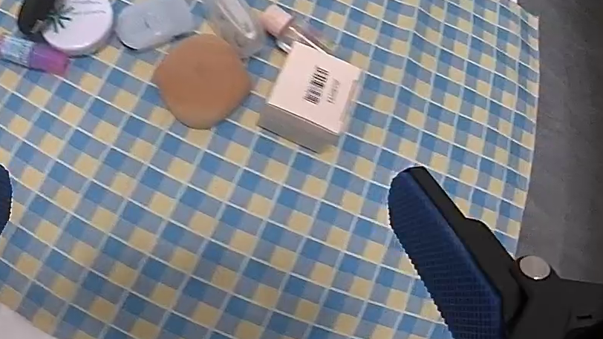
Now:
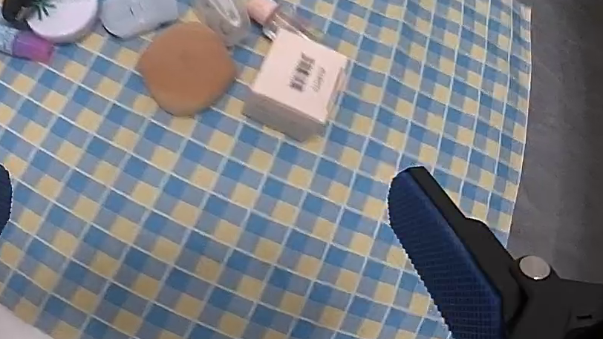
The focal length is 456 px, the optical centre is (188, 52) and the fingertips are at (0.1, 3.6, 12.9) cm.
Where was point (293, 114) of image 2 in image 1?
[308, 125]
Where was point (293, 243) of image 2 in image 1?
[308, 251]
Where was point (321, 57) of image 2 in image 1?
[335, 69]
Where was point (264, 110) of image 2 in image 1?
[279, 121]
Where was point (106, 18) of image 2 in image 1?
[122, 31]
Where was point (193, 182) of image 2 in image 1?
[209, 193]
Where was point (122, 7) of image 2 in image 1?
[137, 19]
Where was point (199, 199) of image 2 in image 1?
[215, 210]
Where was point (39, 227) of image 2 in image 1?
[57, 238]
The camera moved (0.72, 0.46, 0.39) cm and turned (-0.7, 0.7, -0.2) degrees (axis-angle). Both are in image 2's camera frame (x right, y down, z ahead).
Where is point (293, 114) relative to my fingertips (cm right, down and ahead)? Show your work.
In image 1: (308, 125)
Lens distortion: small
Corrected for the turn = (308, 125) rotated by (0.7, -0.7, 0.2) degrees = (302, 119)
Disparity in x = 302 - 293 = 9 px, too small to triangulate
Depth ~ 28.6 cm
Right of the camera ~ 6.8 cm
Down from the camera ~ 4.0 cm
From the fingertips = (right, down, depth) - fingertips = (6.8, 4.0, 28.6) - (0.1, 3.6, 12.9) = (6.7, 0.4, 15.7) cm
If I closed now, would that point be between the fingertips? no
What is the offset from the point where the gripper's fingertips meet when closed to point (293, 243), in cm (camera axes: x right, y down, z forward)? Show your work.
In image 1: (308, 251)
Lens distortion: too large to triangulate
Depth ~ 27.3 cm
Right of the camera ~ 6.9 cm
Down from the camera ~ 12.5 cm
From the fingertips = (right, down, depth) - fingertips = (6.9, 12.5, 27.3) - (0.1, 3.6, 12.9) = (6.8, 8.9, 14.4) cm
If I closed now, would that point be between the fingertips? no
